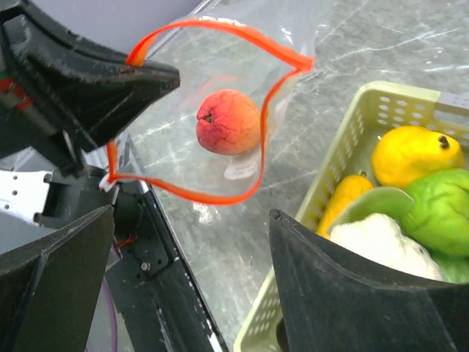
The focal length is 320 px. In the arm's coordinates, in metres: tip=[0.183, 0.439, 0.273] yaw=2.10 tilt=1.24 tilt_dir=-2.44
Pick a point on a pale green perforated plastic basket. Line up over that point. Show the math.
Pale green perforated plastic basket: at (390, 105)
Spot straight below the gripper: (302, 254)
Offset right in the picture ≈ 0.110 m
Offset up in the picture ≈ 0.129 m
Picture right, in the arm's axes = (cos(yaw), sin(yaw)) = (cos(2.10), sin(2.10)) = (-0.505, 0.863)
Picture up, in the arm's axes = (-sin(yaw), cos(yaw)) = (-0.863, -0.505)
Move = offset right * picture right + offset up * picture up = 0.110 * (-0.505, 0.863) + 0.129 * (-0.863, -0.505) = (-0.167, 0.030) m
Target = tip + move = (0.183, 0.439) + (-0.167, 0.030) = (0.016, 0.469) m
Distance to move = sqrt((-0.167)^2 + 0.030^2) = 0.170 m
Already lined up (within 0.02 m)? 0.170 >= 0.02, so no
